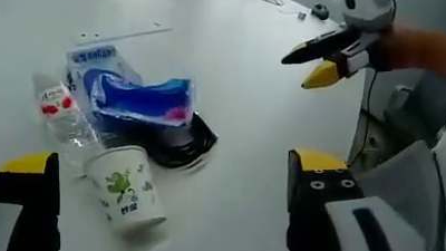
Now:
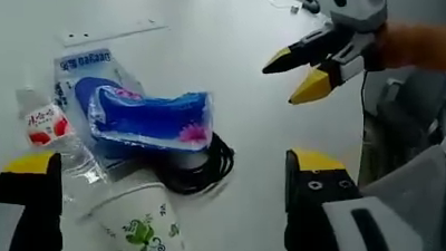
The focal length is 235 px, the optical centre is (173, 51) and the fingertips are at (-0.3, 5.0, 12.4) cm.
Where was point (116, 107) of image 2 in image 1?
[114, 90]
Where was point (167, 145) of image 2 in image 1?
[153, 120]
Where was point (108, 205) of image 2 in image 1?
[97, 161]
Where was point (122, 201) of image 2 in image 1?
[107, 157]
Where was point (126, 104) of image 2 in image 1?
[123, 87]
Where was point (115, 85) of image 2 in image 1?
[117, 75]
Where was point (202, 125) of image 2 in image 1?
[185, 107]
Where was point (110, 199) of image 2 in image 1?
[99, 155]
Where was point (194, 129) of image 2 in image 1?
[178, 110]
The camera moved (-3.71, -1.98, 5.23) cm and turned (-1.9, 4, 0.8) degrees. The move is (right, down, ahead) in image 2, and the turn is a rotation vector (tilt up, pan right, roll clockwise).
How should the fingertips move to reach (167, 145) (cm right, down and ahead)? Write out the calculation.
In image 1: (153, 120)
Lens distortion: too large to triangulate
Depth: about 22.7 cm
Right of the camera: about -0.6 cm
Down from the camera: about 9.7 cm
Offset = (right, down, depth) - fingertips = (-0.6, 9.7, 22.7) - (-0.3, 5.0, 12.4) = (-0.3, 4.7, 10.3) cm
Between the fingers? no
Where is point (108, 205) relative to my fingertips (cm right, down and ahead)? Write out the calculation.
In image 1: (97, 161)
Lens distortion: too large to triangulate
Depth: about 15.4 cm
Right of the camera: about -5.2 cm
Down from the camera: about 12.4 cm
Offset = (right, down, depth) - fingertips = (-5.2, 12.4, 15.4) - (-0.3, 5.0, 12.4) = (-4.9, 7.4, 3.0) cm
Between the fingers? no
